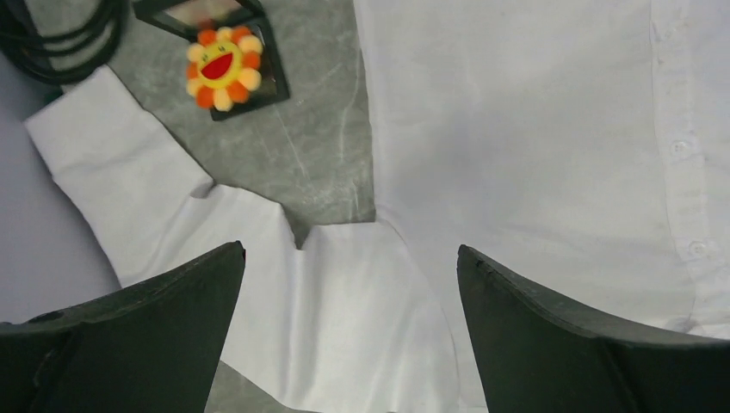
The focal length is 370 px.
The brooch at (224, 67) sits 28.7 cm from the camera.
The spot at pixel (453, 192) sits 30.0 cm from the camera.
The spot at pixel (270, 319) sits 33.5 cm from the camera.
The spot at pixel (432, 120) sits 29.5 cm from the camera.
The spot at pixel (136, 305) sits 8.2 cm from the camera.
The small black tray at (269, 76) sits 30.8 cm from the camera.
